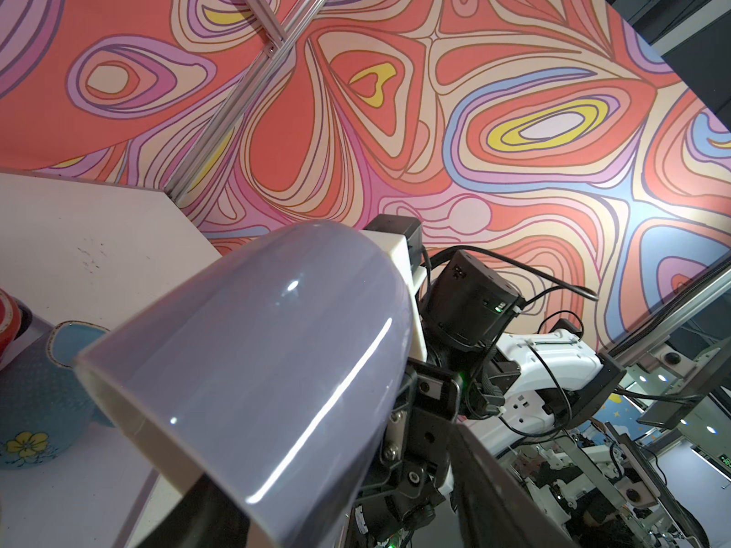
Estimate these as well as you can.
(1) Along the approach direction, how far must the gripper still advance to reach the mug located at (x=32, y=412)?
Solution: roughly 10.9 cm
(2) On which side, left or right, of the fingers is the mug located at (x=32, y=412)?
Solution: left
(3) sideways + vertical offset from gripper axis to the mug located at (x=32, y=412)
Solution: 24.9 cm to the left and 11.3 cm down
